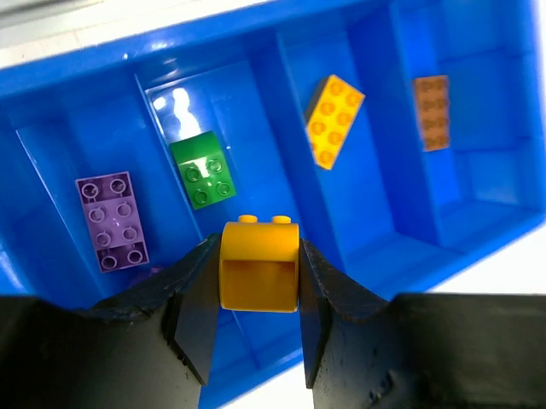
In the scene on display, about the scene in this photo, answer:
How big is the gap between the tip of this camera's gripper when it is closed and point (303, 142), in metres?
0.089

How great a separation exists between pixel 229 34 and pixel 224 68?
3.07 inches

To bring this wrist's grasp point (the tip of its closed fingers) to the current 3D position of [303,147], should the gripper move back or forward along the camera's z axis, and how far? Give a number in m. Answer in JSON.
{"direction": "forward", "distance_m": 0.066}

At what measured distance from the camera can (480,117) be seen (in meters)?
0.271

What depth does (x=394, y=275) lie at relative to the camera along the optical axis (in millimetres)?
241

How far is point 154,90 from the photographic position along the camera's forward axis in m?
0.223

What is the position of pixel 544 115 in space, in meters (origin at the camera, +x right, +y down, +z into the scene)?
(0.193, -0.065, 0.235)

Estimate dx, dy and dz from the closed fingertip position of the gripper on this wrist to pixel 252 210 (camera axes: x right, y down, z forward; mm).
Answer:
(-9, -14, 109)

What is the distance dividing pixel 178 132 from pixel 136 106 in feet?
0.104

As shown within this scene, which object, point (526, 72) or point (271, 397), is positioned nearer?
point (526, 72)

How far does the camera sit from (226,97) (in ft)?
0.782

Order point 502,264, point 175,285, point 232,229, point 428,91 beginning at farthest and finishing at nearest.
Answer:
point 502,264, point 428,91, point 232,229, point 175,285

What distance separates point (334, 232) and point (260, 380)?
0.334ft

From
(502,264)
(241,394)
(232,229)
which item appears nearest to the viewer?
(232,229)

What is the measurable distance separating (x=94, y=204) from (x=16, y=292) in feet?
0.227

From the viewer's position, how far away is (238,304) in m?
0.135

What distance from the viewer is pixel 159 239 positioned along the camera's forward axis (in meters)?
0.239

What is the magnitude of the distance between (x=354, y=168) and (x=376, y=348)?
25.0cm

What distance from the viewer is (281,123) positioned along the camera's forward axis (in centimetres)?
23.3

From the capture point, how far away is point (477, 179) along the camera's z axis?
29.7cm

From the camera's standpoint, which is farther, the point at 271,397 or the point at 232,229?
the point at 271,397

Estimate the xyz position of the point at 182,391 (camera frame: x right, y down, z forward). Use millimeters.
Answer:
(-23, 47, 84)

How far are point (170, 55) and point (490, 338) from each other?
169 millimetres

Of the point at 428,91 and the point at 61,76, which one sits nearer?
the point at 61,76

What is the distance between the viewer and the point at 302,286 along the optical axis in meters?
0.118

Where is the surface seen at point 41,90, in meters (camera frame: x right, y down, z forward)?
(-0.100, -0.050, 0.143)

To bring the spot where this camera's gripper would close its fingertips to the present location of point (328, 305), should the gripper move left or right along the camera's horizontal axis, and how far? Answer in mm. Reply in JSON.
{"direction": "right", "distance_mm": 18}
